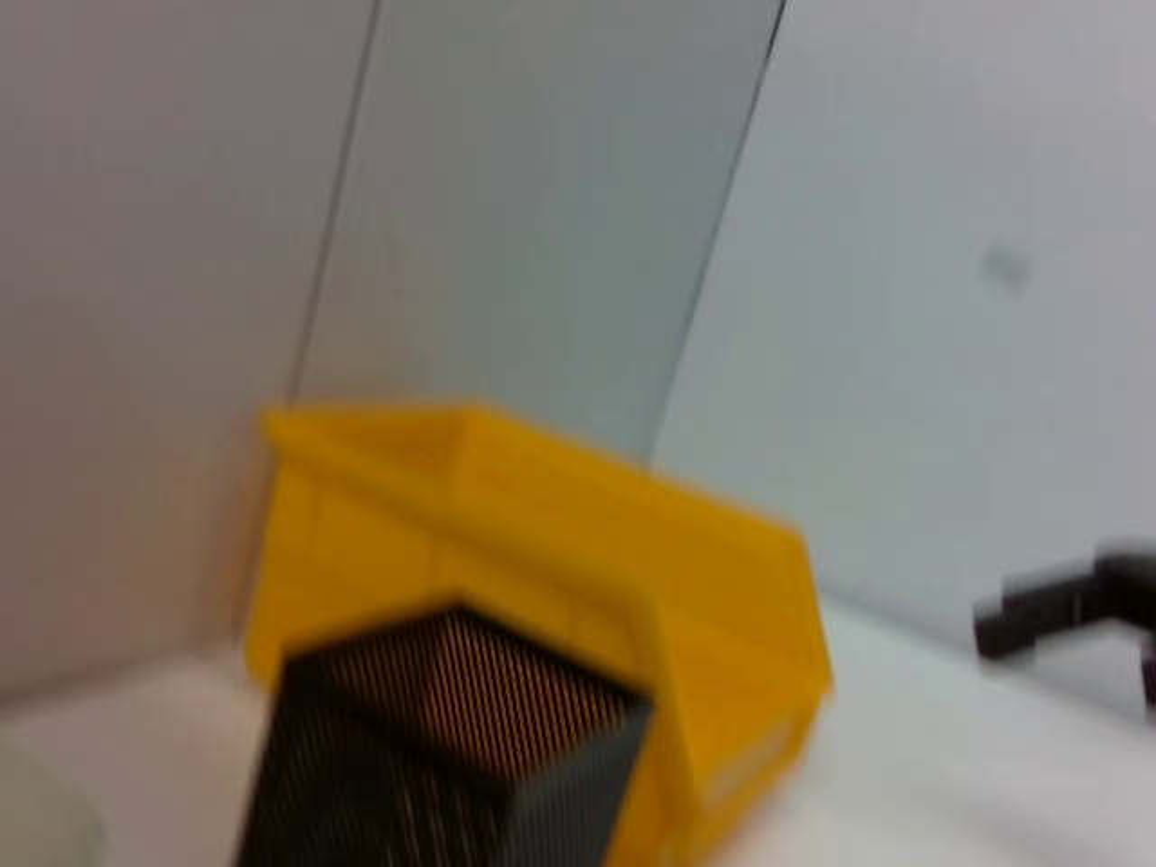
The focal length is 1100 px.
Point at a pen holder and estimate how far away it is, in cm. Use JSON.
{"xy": [432, 741], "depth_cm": 25.5}
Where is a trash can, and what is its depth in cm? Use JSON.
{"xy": [540, 542], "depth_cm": 37.8}
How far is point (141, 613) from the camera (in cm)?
43.8
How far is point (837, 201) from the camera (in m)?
0.76
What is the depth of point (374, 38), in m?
0.45
